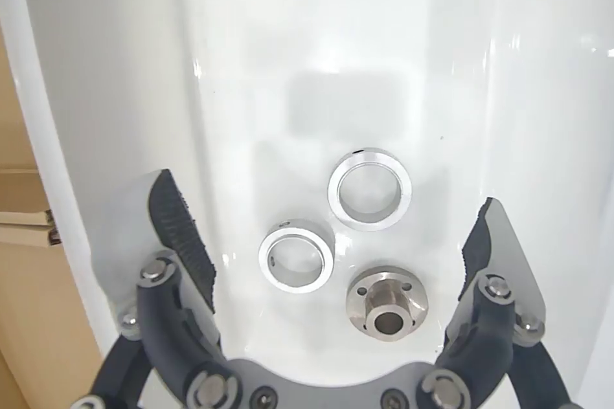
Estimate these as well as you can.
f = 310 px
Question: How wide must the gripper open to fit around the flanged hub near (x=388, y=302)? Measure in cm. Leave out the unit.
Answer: 5.6

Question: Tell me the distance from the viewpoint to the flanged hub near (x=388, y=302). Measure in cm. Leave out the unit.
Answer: 19.7

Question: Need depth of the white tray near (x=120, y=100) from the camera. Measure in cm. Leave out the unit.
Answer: 18.2

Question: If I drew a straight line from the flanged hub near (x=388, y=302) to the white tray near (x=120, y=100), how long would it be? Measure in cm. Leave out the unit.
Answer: 20.7

